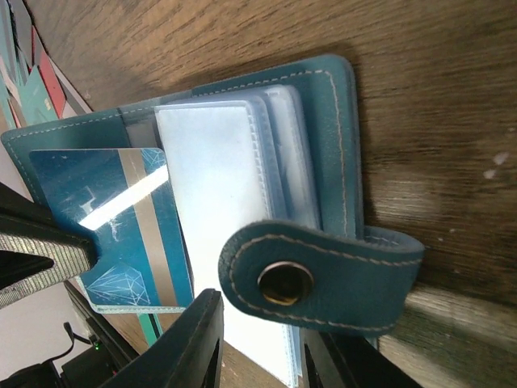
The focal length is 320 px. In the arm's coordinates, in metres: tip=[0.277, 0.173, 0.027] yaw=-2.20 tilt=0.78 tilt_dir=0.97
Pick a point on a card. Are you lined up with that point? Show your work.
Card: at (111, 191)
Going straight down, the gripper lands at: (298, 279)
Gap right in the image ≈ -0.073 m
Gap up in the image ≈ 0.019 m
Image right, in the arm's axes = (cos(yaw), sin(yaw)) = (cos(-2.20), sin(-2.20)) = (-0.589, -0.808)
Image up, in the arm's axes = (-sin(yaw), cos(yaw)) = (0.808, -0.589)
Move = gap right × image right + gap up × image up = -0.073 × (-0.589, -0.808) + 0.019 × (0.808, -0.589) = (0.058, 0.048) m
Target = tip + move = (0.277, 0.173) + (0.058, 0.048) = (0.335, 0.221) m
Distance to move = √(0.058² + 0.048²) = 0.075 m
Lined up (within 0.02 m)? 0.075 ≥ 0.02, so no
